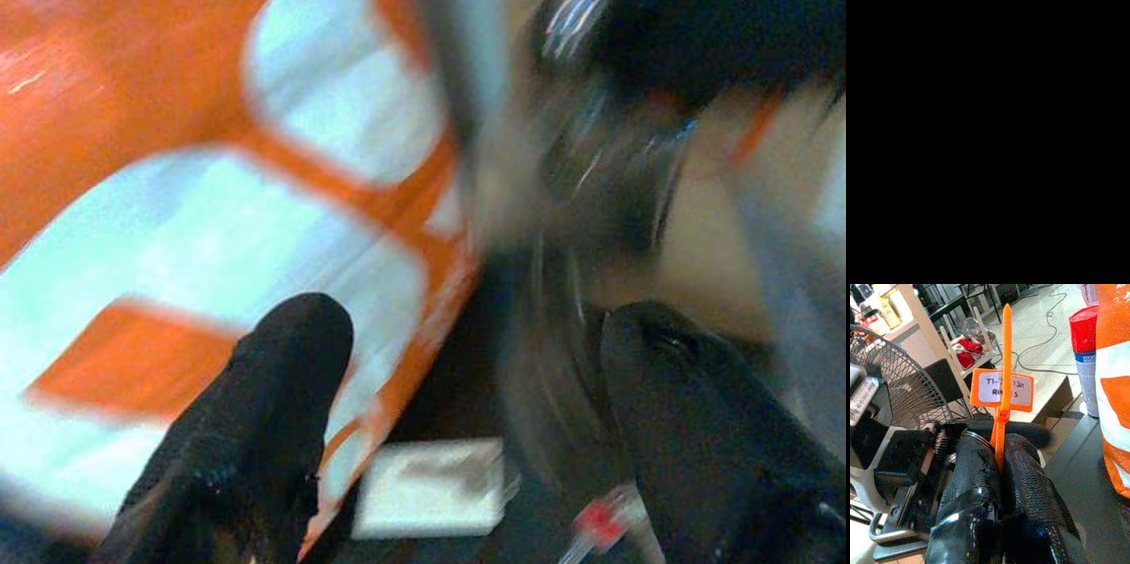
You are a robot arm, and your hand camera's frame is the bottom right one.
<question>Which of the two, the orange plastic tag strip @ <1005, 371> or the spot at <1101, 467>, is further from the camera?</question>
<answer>spot at <1101, 467></answer>
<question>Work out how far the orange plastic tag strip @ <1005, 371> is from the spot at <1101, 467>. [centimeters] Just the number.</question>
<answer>33.3</answer>
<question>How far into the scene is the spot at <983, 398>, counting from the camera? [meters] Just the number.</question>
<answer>0.101</answer>
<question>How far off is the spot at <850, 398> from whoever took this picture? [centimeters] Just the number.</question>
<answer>11.0</answer>
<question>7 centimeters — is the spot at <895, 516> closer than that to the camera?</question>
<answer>Nope</answer>
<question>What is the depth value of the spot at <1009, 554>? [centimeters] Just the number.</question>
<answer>6.2</answer>
